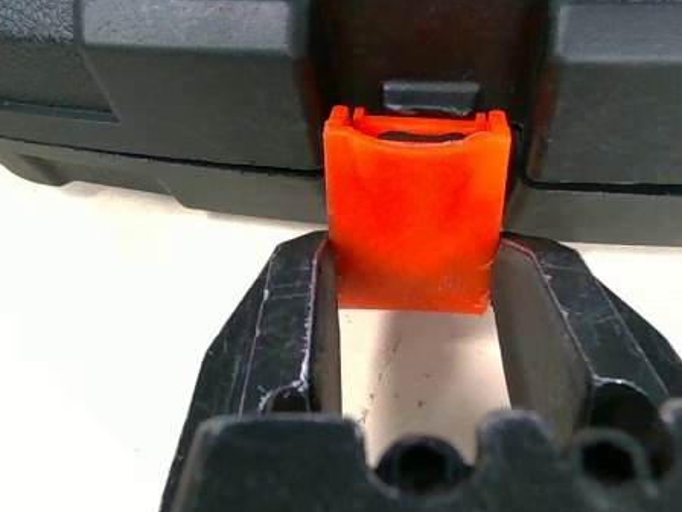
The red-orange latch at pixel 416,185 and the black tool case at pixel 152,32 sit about 0.04 metres from each other.
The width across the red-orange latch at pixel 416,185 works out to 0.03 metres.
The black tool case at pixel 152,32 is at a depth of 0.08 metres.
